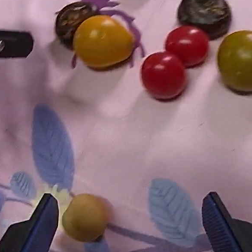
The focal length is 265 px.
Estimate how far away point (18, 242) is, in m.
0.081
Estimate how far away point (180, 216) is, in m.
0.146
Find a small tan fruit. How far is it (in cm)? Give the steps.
Position in the image: (85, 216)
Endpoints: (66, 208), (106, 227)
Size in pixels = √((106 - 66)² + (227 - 208)²) = 44 px
Real size ≈ 2.5 cm
Depth = focal length × real size / size in pixels = 265 × 2.5 / 44 = 15.1 cm
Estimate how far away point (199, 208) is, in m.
0.146
